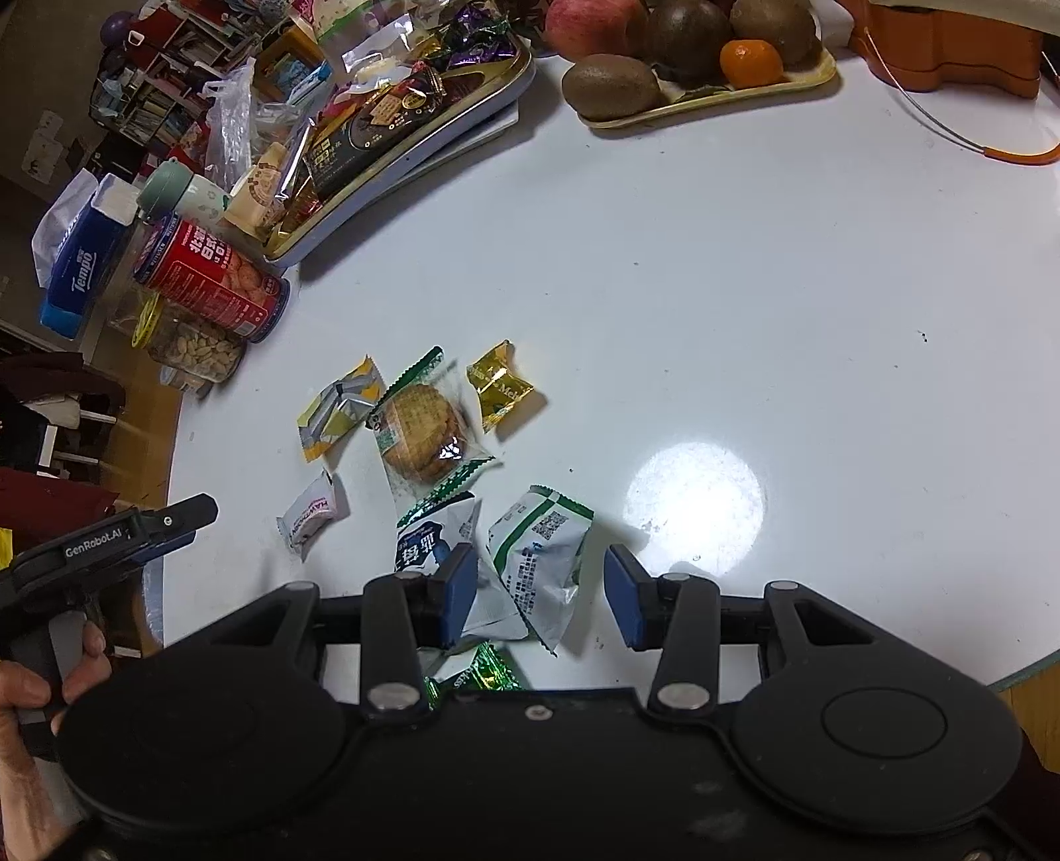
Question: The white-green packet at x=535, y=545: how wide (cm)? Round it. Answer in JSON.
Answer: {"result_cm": 4}

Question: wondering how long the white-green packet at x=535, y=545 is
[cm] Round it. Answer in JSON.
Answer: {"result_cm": 6}

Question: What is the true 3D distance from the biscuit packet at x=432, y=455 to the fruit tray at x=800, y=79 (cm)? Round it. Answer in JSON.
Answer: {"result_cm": 34}

